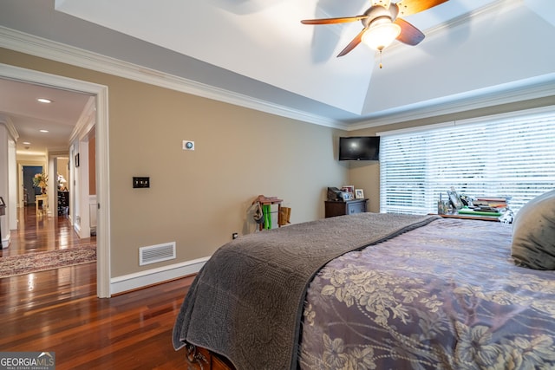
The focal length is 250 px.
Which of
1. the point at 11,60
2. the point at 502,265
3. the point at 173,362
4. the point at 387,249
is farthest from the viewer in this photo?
the point at 11,60

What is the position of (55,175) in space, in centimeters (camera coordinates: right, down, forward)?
(-694, -30, 773)

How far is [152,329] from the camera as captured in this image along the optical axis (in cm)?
193

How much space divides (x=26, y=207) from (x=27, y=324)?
12775 millimetres

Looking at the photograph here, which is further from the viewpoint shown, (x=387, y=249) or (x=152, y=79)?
(x=152, y=79)

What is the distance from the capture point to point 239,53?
2.63 m

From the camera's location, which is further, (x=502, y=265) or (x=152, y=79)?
(x=152, y=79)

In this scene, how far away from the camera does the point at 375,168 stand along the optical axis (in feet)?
16.2

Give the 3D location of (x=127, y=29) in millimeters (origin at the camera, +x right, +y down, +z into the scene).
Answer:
(-1245, -1292, 2055)

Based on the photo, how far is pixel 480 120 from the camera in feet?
12.0

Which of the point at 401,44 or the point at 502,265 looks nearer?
the point at 502,265

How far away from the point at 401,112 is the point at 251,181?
9.45 feet

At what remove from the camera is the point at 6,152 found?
4.70 meters

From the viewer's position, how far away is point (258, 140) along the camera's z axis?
3.74 meters

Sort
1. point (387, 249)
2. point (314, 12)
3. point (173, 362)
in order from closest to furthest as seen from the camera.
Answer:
1. point (387, 249)
2. point (173, 362)
3. point (314, 12)

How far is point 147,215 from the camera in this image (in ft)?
9.00

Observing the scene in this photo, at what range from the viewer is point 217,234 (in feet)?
10.9

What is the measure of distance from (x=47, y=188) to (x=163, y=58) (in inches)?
360

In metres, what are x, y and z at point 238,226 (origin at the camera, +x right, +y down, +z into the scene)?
(-0.56, 0.59, 3.53)

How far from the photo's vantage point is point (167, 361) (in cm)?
160

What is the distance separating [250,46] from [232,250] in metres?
2.23

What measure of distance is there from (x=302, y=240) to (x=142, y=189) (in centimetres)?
208

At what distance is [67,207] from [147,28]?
9.26 m
